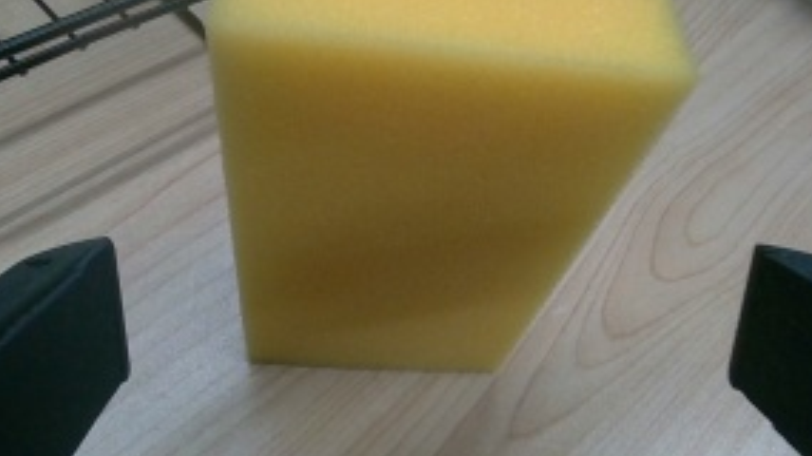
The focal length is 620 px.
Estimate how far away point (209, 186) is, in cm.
20.0
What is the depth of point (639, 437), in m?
0.169
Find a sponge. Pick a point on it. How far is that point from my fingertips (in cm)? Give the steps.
Where the fingertips would meet: at (417, 266), depth ~ 11.4 cm
Sponge: at (454, 75), depth ~ 8.6 cm
Forward = object depth - fingertip depth = 8.6 - 11.4 = -2.8 cm
Right of the fingertips ~ 0.3 cm
Down from the fingertips ~ -2.8 cm
Total distance = sqrt(forward**2 + right**2 + down**2) = sqrt((-2.8)**2 + 0.3**2 + (-2.8)**2) = 4.0 cm
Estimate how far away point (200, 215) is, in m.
0.193
